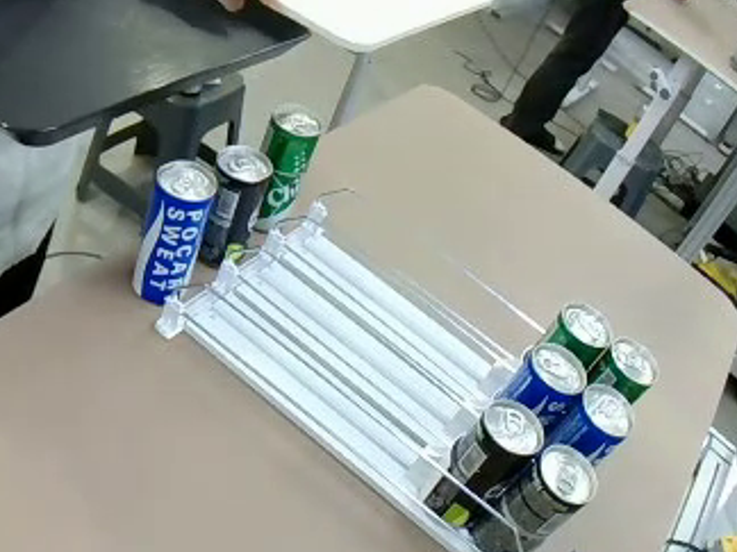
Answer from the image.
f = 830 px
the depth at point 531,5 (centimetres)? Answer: approx. 415.8 cm
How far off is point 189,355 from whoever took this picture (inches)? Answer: approx. 27.8 in
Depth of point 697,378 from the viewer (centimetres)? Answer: approx. 97.7 cm
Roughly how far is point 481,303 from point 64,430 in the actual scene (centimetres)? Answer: approx. 48.3 cm
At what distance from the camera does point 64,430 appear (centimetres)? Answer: approx. 60.5 cm
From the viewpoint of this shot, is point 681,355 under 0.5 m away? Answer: no
